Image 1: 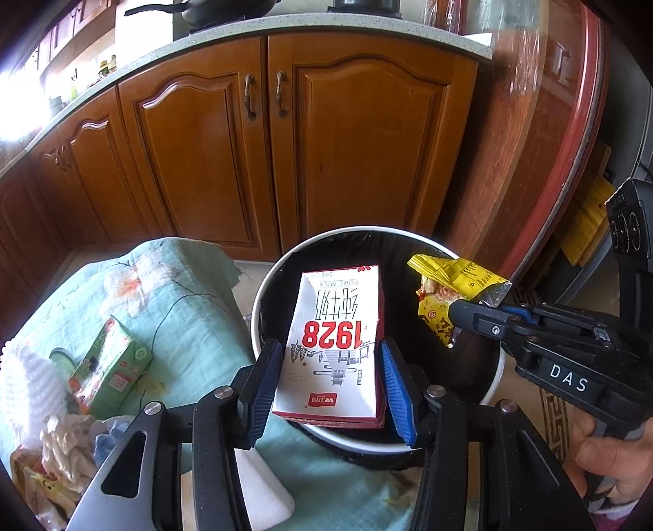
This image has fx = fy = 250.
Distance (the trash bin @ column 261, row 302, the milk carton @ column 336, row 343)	7.3 cm
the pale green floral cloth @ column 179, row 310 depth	18.3 cm
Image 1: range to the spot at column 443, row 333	15.5 cm
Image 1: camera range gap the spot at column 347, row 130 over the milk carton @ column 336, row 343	37.6 cm
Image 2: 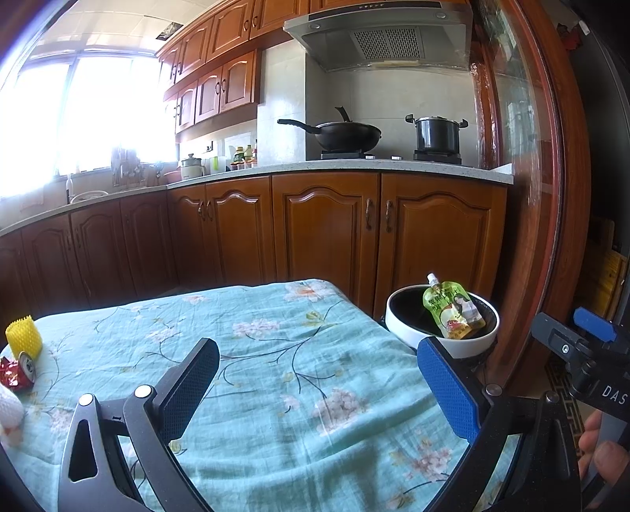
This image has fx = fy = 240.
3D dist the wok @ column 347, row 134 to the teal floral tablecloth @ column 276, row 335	92.2 cm
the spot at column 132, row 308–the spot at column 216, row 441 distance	37.7 cm
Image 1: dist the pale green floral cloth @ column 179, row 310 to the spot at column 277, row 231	55.6 cm
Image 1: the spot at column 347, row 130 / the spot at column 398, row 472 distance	58.1 cm
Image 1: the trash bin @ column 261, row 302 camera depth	16.3 cm
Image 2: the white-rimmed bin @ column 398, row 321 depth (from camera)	33.5 cm
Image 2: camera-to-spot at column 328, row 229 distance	92.2 cm
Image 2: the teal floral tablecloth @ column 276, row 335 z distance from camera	34.9 cm
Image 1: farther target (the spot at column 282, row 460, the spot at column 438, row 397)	the spot at column 282, row 460
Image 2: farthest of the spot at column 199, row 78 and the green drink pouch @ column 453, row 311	the spot at column 199, row 78
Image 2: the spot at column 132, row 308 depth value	39.5 cm
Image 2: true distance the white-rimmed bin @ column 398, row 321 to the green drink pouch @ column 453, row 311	13.5 cm
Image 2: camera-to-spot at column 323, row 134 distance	97.4 cm
